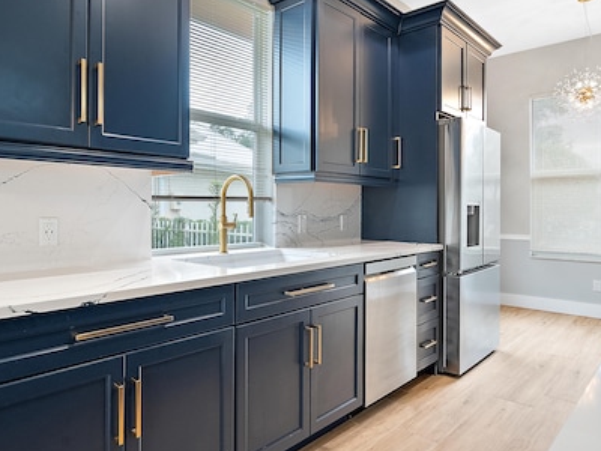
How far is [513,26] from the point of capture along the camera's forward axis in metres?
5.08

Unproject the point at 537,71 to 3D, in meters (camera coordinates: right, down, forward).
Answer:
(2.66, -1.75, 5.71)

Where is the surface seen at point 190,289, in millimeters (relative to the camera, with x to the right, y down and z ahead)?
(-398, 229, 1662)

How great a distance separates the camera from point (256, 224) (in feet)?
10.3

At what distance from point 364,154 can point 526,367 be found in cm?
207

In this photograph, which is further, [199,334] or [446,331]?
[446,331]

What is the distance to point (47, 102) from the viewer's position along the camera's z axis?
1.57 meters

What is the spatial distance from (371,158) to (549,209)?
3280 mm

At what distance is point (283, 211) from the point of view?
3.17 metres

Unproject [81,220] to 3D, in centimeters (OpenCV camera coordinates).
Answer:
(-96, -2, 200)

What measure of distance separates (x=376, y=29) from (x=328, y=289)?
202cm

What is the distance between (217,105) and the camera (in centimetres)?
278

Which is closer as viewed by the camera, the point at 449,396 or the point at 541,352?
the point at 449,396

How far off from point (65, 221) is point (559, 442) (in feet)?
6.22

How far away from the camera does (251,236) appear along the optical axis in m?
3.09

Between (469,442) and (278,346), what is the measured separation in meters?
1.21

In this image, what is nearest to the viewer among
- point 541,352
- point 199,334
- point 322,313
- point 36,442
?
point 36,442

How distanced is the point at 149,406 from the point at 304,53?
87.2 inches

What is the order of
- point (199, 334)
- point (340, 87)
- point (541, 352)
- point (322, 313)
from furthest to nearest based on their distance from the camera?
point (541, 352), point (340, 87), point (322, 313), point (199, 334)

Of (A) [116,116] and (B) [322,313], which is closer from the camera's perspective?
(A) [116,116]

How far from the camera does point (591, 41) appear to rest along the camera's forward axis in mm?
5415

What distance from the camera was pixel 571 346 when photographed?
14.3 feet

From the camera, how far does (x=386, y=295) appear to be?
2877 mm
